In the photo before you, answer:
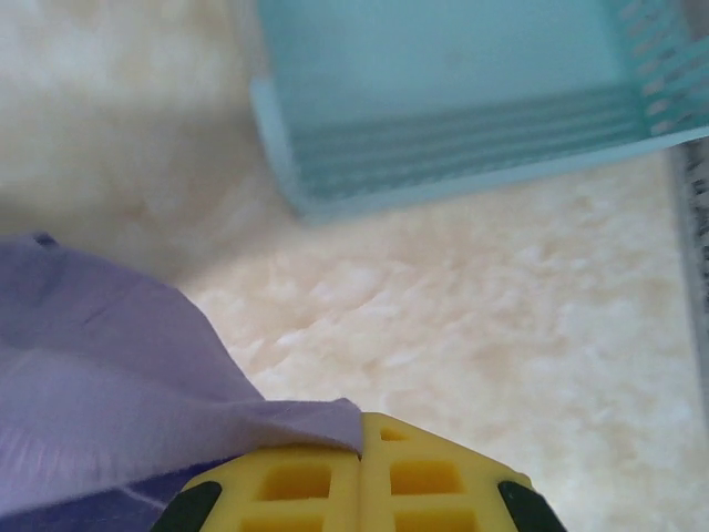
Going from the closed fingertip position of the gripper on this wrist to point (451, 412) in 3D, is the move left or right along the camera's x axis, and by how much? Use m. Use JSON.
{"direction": "right", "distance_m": 0.061}

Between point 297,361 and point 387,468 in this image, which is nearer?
point 387,468

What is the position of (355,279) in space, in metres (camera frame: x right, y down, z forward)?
(0.000, 0.006, 0.275)

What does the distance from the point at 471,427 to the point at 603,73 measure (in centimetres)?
27.9

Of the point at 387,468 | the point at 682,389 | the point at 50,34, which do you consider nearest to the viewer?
the point at 387,468

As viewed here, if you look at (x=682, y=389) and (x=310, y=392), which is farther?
(x=682, y=389)

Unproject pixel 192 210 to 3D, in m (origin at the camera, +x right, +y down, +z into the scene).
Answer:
(-0.097, -0.036, 0.259)

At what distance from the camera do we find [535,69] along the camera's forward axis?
317 millimetres

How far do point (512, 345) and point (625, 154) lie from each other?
0.13 metres

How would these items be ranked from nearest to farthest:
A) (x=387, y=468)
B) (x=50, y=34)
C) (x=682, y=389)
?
(x=387, y=468) < (x=50, y=34) < (x=682, y=389)

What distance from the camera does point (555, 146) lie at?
0.31 meters

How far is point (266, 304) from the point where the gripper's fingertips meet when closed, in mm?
178

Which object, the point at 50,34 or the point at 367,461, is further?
the point at 50,34

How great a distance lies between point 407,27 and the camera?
0.981ft

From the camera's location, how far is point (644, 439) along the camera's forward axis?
30.5cm

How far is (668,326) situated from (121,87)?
1.331 ft

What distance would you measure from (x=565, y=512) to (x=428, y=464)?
283mm

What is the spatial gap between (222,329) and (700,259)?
36.1 cm

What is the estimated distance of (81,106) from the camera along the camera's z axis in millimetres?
251

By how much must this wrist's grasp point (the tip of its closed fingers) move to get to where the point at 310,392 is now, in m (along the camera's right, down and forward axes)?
(-0.027, 0.038, 0.169)

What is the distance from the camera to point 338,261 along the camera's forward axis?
274 millimetres

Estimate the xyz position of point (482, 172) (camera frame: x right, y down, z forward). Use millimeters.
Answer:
(87, -67, 298)

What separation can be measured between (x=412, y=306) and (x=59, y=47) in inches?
10.32

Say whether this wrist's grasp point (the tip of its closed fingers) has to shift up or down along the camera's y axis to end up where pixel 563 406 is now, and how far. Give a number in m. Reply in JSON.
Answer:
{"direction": "down", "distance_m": 0.057}

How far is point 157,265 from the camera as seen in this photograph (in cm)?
25.1

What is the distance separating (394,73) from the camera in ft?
0.96

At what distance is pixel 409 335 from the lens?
0.913 feet
